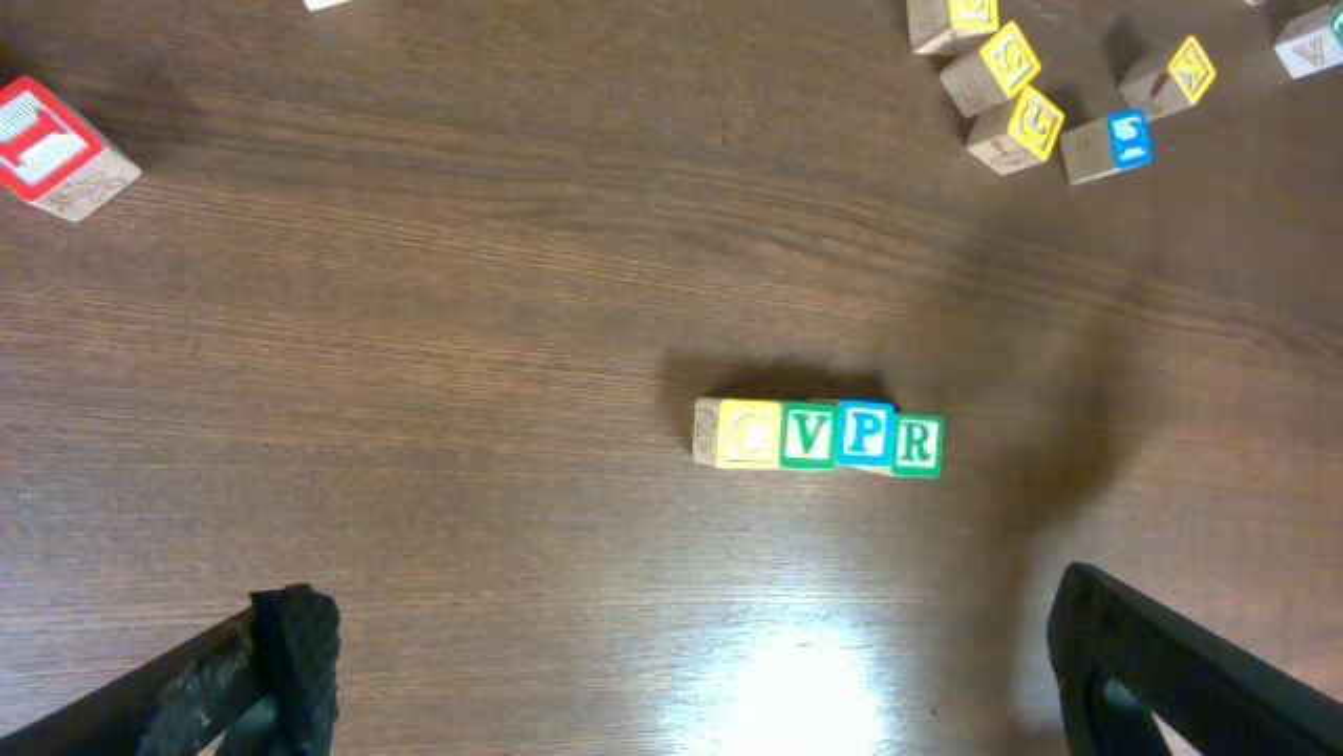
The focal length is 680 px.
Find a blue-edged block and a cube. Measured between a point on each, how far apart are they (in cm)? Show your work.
Blue-edged block: at (865, 416), depth ~ 32.2 cm
Cube: at (1014, 135), depth ~ 35.2 cm
Difference in the image plane ~ 16.9 cm
Depth difference = 35.2 - 32.2 = 3.0 cm
Distance = sqrt(difference in the image plane**2 + depth difference**2) = sqrt(16.9**2 + 3.0**2) = 17.2 cm
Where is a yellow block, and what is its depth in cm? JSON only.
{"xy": [1010, 55], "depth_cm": 35.1}
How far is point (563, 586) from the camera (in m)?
0.30
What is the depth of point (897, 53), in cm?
36.4
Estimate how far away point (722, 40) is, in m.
0.33
